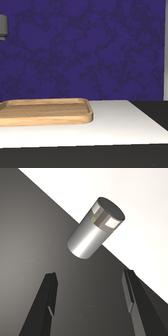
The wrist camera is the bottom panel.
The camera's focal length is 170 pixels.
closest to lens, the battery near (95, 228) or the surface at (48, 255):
the battery near (95, 228)
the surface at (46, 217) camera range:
186 mm
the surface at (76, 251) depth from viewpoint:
177 mm
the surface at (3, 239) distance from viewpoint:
207 mm
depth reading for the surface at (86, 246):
171 mm
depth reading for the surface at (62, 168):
149 mm
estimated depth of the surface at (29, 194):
166 mm
